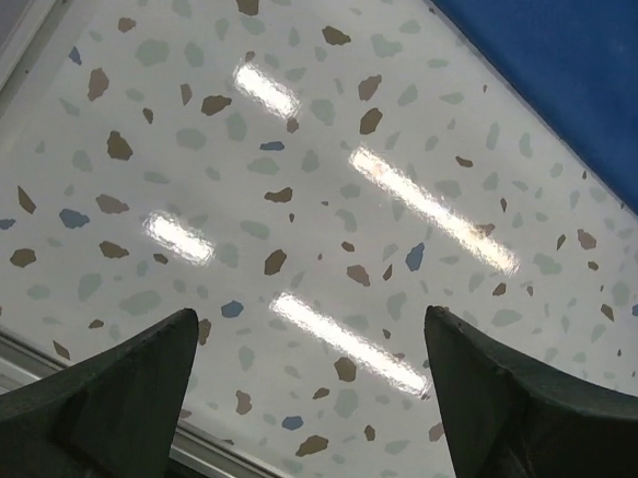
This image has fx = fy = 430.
<question>Looking at this photo, what's the depth of the point at column 309, row 82?</question>
<answer>0.290 meters</answer>
<question>Tell me the distance between the point at column 309, row 82 and the point at column 338, row 84.</question>
<answer>0.020 meters</answer>
<question>how far behind the point at column 27, row 451, depth-wise, is the point at column 27, row 191?</question>
<answer>0.219 meters</answer>
<question>What distance separates the point at column 184, row 219 from the camera?</question>
<answer>0.295 meters</answer>
<question>Please compute the straight-line distance between the point at column 378, row 118 and the point at column 27, row 451.</question>
<answer>0.273 meters</answer>
<question>Would you say the point at column 588, row 7 sits under 0.5 meters away from the camera?</question>
<answer>Yes</answer>
<question>Could you check if the point at column 338, row 84 is closer to the camera than 0.4 meters?</question>
<answer>Yes</answer>
